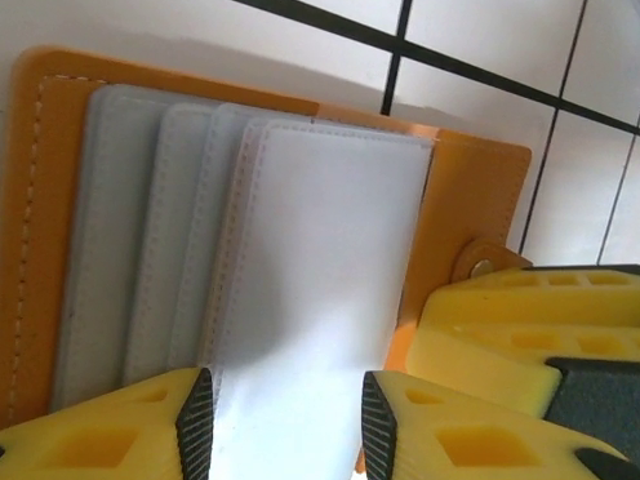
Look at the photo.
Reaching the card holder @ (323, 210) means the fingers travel 0 inches right, 1 inch up and 1 inch forward.
